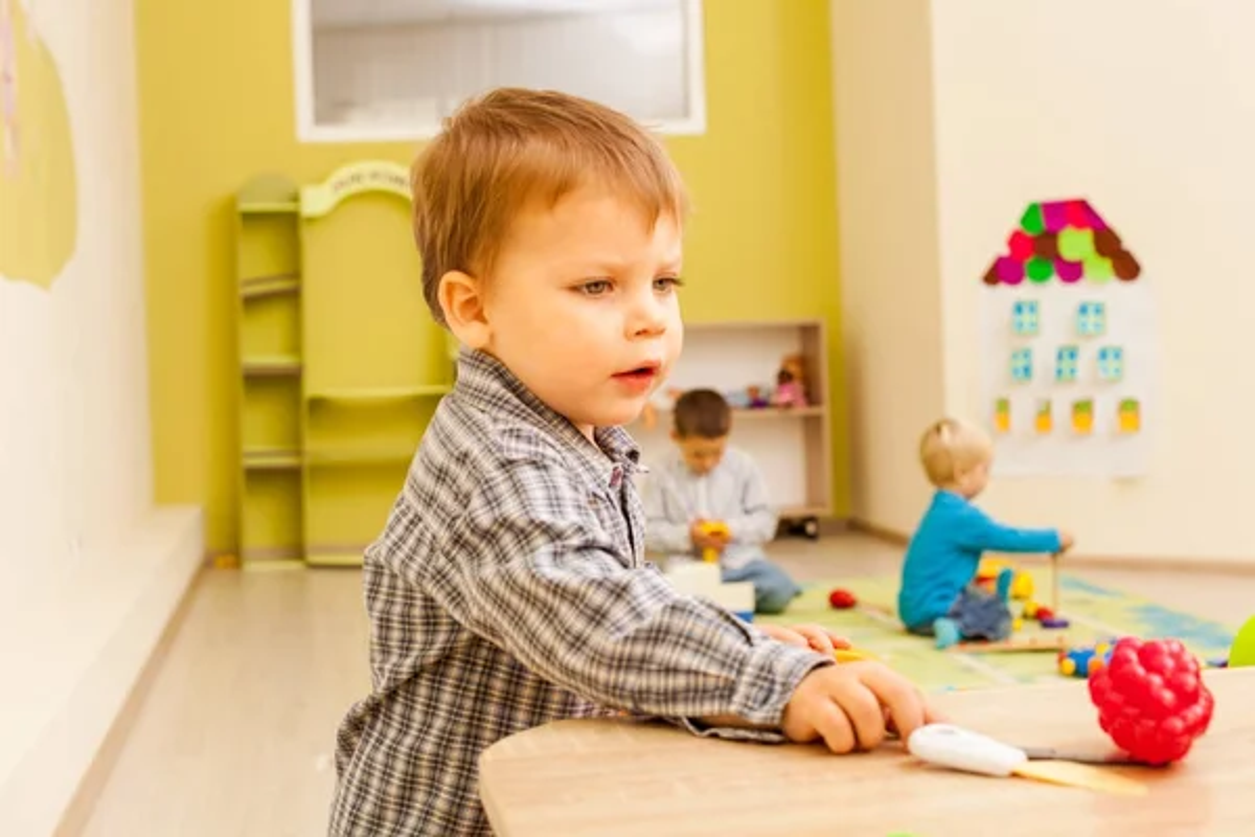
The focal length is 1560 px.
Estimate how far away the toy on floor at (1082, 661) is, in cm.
320.1
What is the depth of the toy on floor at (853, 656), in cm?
99.8
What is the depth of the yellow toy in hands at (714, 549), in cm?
432.4
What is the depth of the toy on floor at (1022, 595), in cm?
418.0
